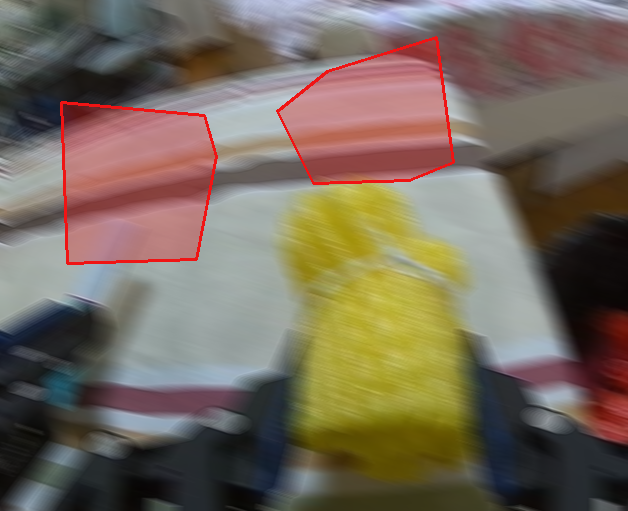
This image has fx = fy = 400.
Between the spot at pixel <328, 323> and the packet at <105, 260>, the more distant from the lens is the packet at <105, 260>.
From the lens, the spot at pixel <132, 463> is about 0.07m away.
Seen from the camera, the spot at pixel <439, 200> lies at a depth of 0.20m.
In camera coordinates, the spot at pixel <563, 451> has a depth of 0.06m.
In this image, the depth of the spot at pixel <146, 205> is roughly 0.25m.
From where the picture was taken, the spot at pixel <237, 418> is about 0.08m away.
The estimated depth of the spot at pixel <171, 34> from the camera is 2.39m.
